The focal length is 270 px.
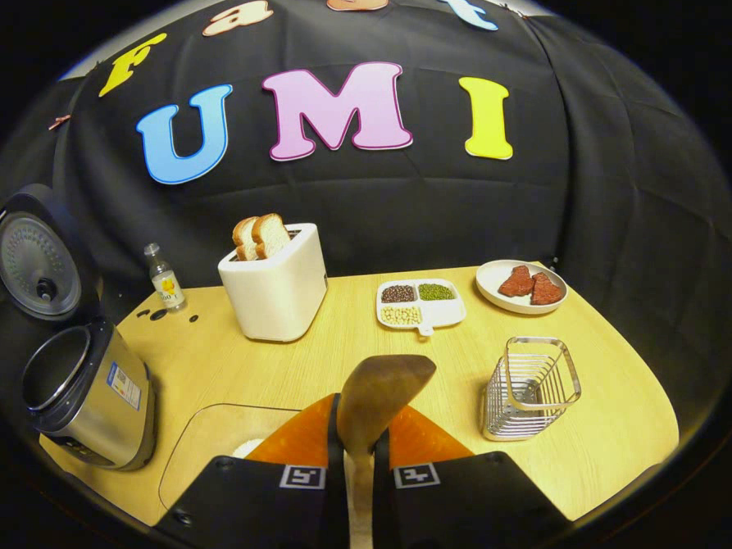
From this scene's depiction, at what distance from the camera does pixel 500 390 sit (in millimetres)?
213

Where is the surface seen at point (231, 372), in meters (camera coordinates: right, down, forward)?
(-0.208, 0.172, 0.341)

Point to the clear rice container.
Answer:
(215,438)

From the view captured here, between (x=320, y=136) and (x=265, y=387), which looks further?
(x=320, y=136)

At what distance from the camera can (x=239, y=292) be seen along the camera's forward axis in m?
0.363

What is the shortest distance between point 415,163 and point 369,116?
0.579 feet

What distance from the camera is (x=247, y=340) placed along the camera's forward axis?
0.417 meters

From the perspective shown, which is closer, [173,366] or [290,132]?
[173,366]

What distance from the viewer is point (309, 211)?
2.050ft

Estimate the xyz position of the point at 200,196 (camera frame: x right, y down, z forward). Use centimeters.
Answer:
(-43.4, -23.9, 56.2)

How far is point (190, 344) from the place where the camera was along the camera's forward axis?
403mm

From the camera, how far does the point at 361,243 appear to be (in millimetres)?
680

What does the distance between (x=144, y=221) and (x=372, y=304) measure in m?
0.731

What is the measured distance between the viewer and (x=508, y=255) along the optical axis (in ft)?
2.453

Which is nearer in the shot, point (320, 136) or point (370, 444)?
point (370, 444)

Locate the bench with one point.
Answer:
[616, 438]

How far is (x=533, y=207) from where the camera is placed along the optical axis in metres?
0.676

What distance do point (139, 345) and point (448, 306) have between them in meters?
0.661

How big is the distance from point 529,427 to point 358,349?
0.892ft
